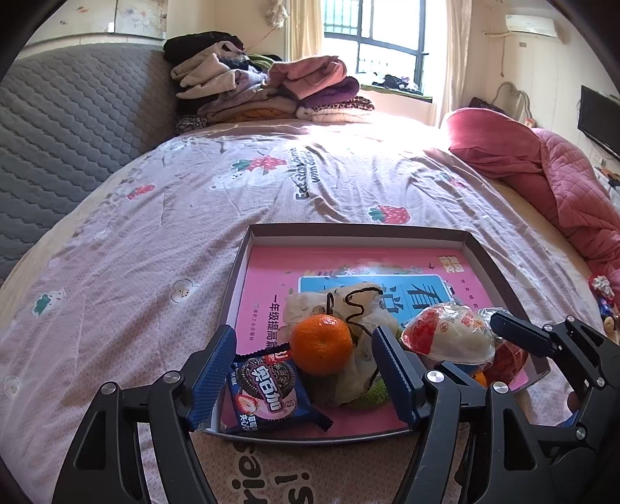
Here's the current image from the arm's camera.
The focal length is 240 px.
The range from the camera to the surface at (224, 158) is 503 millimeters.
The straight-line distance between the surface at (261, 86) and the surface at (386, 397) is 1340 millimeters.
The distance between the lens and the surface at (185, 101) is 871 millimeters.
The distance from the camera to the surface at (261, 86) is 965 millimeters.
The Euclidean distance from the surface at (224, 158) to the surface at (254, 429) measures 548 millimeters.
